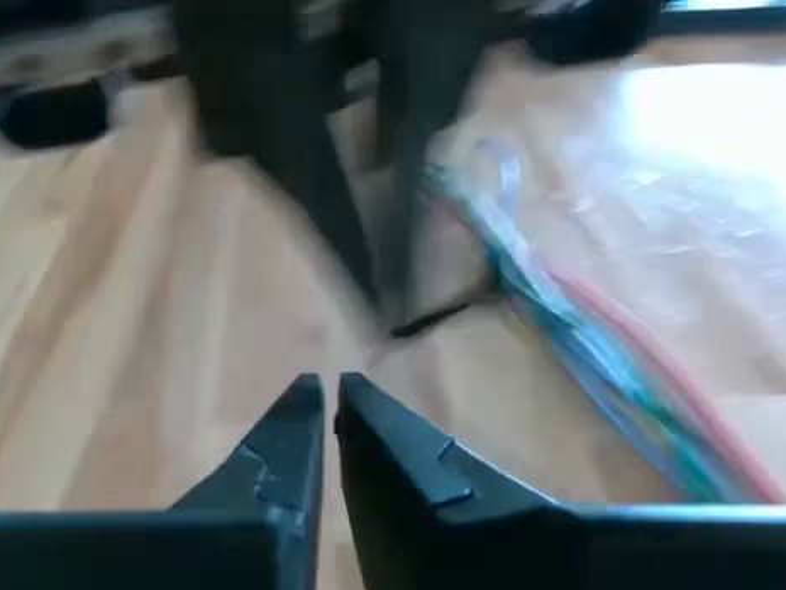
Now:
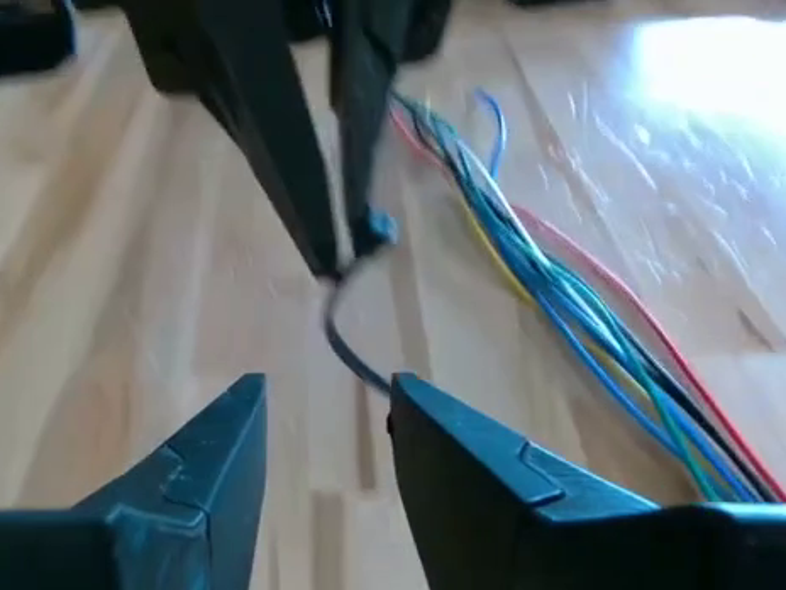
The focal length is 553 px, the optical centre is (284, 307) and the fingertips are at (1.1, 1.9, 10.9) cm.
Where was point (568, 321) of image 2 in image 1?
[581, 366]
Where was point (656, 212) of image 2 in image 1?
[663, 254]
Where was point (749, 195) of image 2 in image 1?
[751, 237]
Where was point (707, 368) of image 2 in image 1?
[728, 411]
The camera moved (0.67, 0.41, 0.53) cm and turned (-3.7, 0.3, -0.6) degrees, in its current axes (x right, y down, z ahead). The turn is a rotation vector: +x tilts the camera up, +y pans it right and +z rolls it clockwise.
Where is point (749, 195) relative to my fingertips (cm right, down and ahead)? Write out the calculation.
Match in image 1: (751, 237)
Lens distortion: small, but there's too little parallax to triangulate reliably
Estimated depth ≈ 25.3 cm
Right of the camera ≈ 21.6 cm
Down from the camera ≈ -5.2 cm
Offset = (right, down, depth) − fingertips = (21.6, -5.2, 25.3) − (1.1, 1.9, 10.9) = (20.5, -7.1, 14.4) cm
Is that point where the fingertips would close? no
